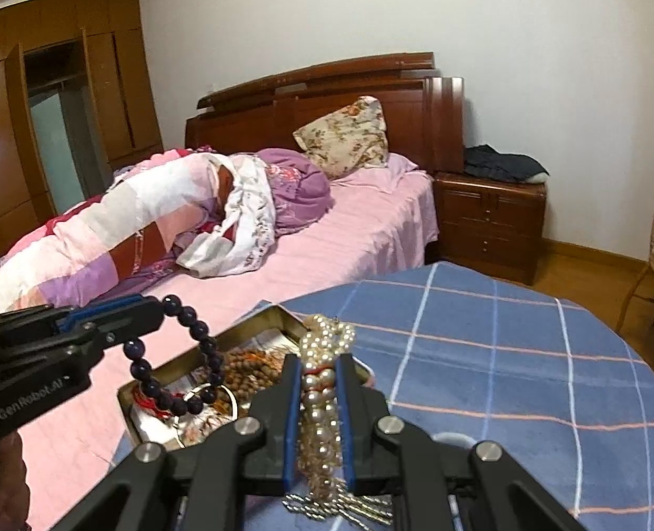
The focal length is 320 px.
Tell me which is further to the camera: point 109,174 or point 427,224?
point 109,174

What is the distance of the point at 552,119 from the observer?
123.7cm

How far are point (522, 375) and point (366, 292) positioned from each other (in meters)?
0.219

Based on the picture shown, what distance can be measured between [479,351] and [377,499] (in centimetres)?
18.3

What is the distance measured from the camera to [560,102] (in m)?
1.169

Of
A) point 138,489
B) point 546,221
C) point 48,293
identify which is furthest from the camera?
point 546,221

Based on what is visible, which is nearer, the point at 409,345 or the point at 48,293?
the point at 409,345

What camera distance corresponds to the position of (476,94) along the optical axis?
138.9 centimetres

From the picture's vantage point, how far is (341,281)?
2.590ft

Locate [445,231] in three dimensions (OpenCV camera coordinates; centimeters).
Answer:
(55.9, -16.6, 145.0)

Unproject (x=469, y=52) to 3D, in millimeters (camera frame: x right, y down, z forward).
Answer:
(749, -1113, 1290)

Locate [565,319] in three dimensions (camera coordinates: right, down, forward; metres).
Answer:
(0.291, 0.061, 0.309)

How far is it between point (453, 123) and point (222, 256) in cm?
119.0

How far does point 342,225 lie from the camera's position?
3.389ft

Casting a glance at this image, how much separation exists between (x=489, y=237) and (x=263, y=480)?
1.504 m

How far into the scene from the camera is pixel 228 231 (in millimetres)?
857

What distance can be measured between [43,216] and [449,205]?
2.762 m

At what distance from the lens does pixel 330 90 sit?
62.76 inches

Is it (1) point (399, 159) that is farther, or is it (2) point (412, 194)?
(1) point (399, 159)

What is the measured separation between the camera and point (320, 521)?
181 mm

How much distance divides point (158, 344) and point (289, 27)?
199.5cm

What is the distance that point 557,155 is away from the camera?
1.310 m

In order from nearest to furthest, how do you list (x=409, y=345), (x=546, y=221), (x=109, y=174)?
1. (x=409, y=345)
2. (x=546, y=221)
3. (x=109, y=174)
